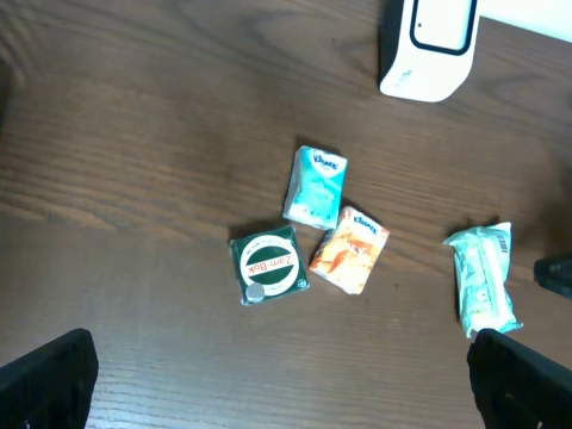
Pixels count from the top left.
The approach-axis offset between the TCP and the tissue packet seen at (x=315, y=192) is 28 cm.
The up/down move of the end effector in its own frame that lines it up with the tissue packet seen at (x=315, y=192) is 7 cm down.
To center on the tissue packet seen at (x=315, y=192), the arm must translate right.
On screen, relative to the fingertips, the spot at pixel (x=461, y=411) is lower.
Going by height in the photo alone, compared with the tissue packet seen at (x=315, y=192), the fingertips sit lower.
